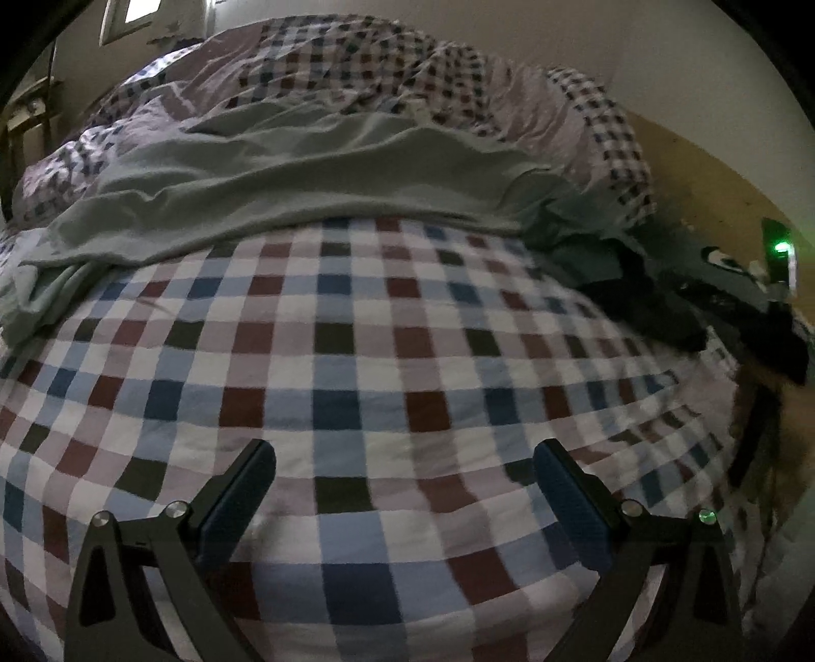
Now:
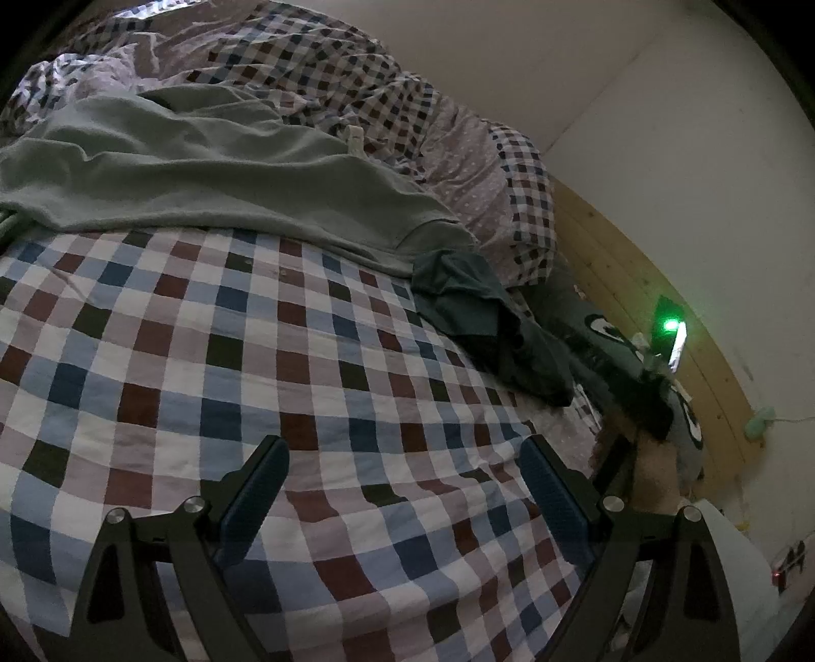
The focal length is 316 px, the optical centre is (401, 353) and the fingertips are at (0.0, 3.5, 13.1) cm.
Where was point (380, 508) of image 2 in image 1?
[526, 487]
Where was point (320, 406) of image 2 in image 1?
[449, 379]
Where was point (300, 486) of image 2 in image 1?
[432, 472]
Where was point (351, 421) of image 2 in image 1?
[486, 392]
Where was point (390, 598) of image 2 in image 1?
[534, 595]
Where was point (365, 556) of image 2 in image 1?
[507, 547]
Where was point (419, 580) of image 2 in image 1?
[568, 570]
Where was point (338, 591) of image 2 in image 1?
[474, 593]
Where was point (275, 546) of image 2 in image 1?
[402, 544]
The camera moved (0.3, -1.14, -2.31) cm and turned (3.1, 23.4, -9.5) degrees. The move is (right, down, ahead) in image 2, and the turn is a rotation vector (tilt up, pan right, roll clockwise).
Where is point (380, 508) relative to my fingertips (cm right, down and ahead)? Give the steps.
Match in image 1: (526, 487)
Lens distortion: too large to triangulate
Depth ≈ 16.8 cm
Right of the camera ≈ -1.2 cm
Down from the camera ≈ 9.0 cm
From the fingertips = (right, down, depth) − fingertips = (-1.2, 9.0, 16.8) − (0.0, 3.5, 13.1) = (-1.2, 5.5, 3.7) cm
Between the fingers? no
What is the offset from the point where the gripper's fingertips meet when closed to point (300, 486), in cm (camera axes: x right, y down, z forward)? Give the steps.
Match in image 1: (432, 472)
Lens distortion: too large to triangulate
Depth ≈ 16.3 cm
Right of the camera ≈ -5.8 cm
Down from the camera ≈ 7.6 cm
From the fingertips = (right, down, depth) − fingertips = (-5.8, 7.6, 16.3) − (0.0, 3.5, 13.1) = (-5.8, 4.1, 3.2) cm
Between the fingers? no
